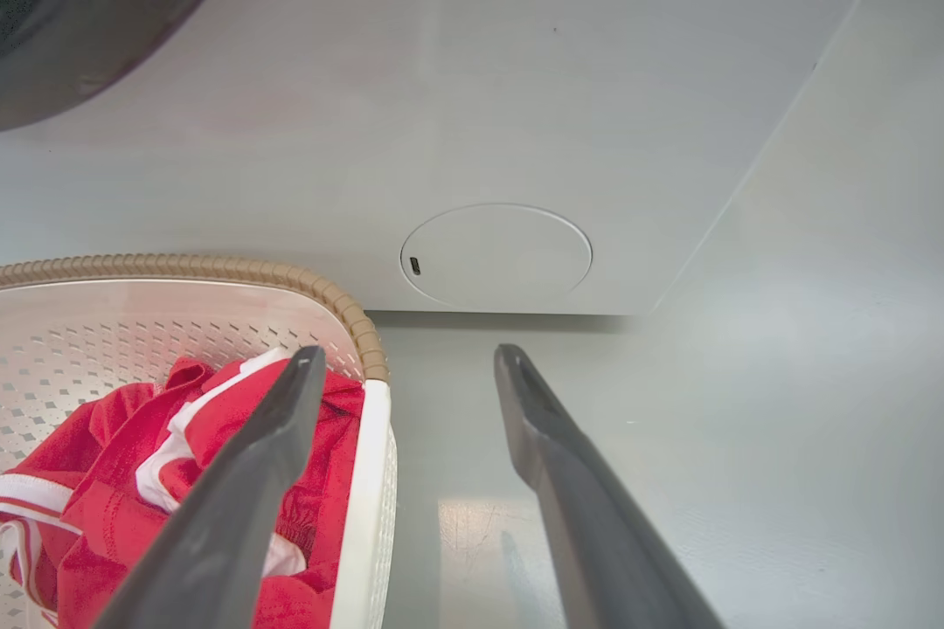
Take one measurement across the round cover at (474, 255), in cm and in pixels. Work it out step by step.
True size ≈ 12.6 cm
Opposite edges: (399, 252), (591, 261)
Size in the image = √((591 - 399)² + (261 - 252)²) = 192 px
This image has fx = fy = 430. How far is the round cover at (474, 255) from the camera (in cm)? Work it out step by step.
Depth = focal length × true size / size in the image = 430 × 12.6 / 192 = 28.2 cm
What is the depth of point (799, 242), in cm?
34.1
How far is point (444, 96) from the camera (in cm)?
18.8
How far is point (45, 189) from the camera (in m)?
0.244
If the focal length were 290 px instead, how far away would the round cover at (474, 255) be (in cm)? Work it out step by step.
Depth = focal length × true size / size in the image = 290 × 12.6 / 192 = 19.0 cm
